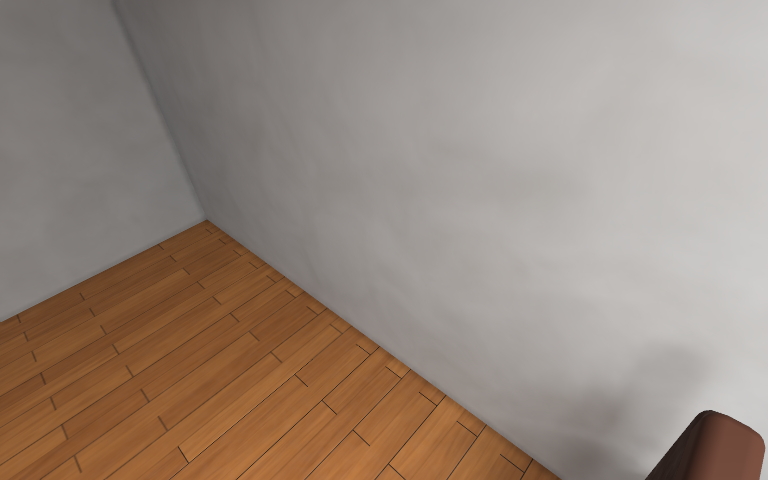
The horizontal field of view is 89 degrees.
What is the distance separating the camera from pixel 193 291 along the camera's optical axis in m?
2.825

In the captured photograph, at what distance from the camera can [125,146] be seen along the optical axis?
2874 mm

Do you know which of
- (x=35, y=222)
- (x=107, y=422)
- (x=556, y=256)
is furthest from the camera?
(x=35, y=222)

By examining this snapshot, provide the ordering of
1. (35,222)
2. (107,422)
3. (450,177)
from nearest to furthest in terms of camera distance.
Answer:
(450,177) → (107,422) → (35,222)

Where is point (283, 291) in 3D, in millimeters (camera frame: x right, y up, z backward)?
(-704, -361, -2756)

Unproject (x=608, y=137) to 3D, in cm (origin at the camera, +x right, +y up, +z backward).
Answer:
(51.0, 23.3, -89.3)

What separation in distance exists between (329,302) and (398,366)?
24.53 inches

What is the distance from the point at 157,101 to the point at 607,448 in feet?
11.114

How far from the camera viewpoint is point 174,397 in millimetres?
2163

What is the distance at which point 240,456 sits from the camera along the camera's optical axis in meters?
1.887

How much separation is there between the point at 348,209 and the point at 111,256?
7.770ft

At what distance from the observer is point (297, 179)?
201.0 cm

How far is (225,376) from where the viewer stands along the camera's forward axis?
2.245 metres

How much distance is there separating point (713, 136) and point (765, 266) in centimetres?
29.7

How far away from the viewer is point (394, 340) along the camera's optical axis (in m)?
2.161

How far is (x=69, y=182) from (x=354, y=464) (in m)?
2.641

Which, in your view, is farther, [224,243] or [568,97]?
[224,243]

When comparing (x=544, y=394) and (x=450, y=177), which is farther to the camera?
(x=544, y=394)

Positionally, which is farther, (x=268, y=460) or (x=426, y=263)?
(x=268, y=460)

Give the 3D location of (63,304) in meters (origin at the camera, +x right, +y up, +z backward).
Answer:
(-2.297, -0.462, -2.819)

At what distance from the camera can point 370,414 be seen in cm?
200.4

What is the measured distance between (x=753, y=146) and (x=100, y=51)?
10.835 feet

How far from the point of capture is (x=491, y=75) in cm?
101.2
